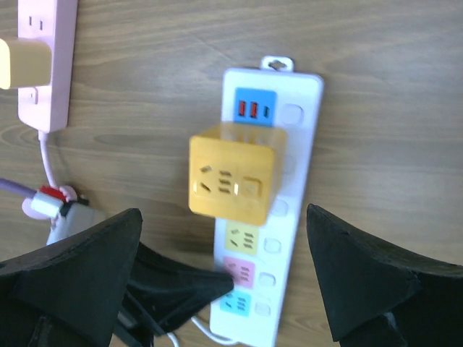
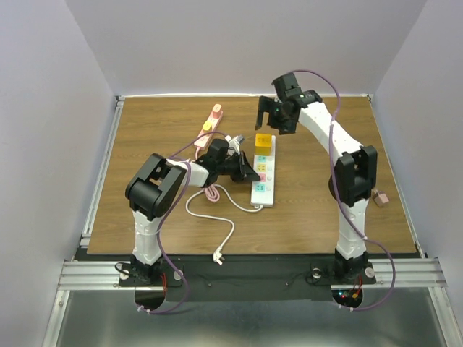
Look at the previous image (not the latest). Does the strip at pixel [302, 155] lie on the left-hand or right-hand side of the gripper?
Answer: right
